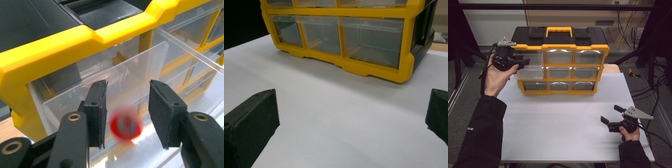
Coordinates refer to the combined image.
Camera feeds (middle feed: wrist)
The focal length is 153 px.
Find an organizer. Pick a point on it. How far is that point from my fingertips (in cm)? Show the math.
Where the fingertips would meet: pixel (349, 92), depth: about 11.2 cm
Organizer: pixel (344, 38), depth: about 29.4 cm
Ahead = object depth - fingertip depth = 29.4 - 11.2 = 18.2 cm
Right of the fingertips: about 0.3 cm
Down from the fingertips: about -9.4 cm
Distance = sqrt(ahead^2 + right^2 + down^2) = sqrt(18.2^2 + 0.3^2 + (-9.4)^2) = 20.5 cm
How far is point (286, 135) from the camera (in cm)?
20.0
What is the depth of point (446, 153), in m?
0.156
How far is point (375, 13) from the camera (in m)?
0.222
